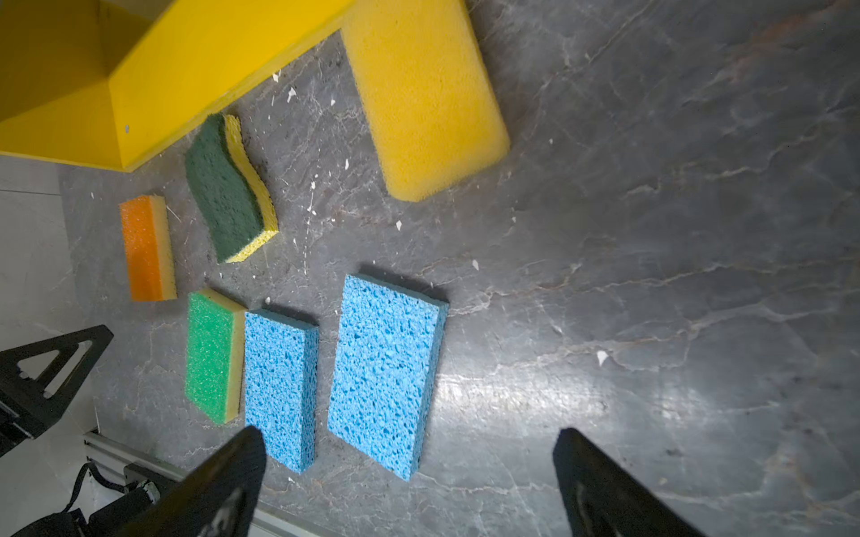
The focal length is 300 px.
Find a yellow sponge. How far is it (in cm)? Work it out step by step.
Location: (431, 107)
Edges: (364, 107), (485, 71)
Size in pixels = √((485 - 364)² + (107 - 71)²) = 126 px
True size ≈ 7.2 cm
Distance from the camera = focal length · true size / size in pixels = 300 · 7.2 / 126 = 17.1 cm
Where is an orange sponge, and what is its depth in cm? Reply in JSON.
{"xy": [148, 252], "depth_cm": 34.7}
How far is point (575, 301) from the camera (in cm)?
16.1
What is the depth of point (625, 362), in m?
0.15
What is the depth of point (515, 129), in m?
0.17
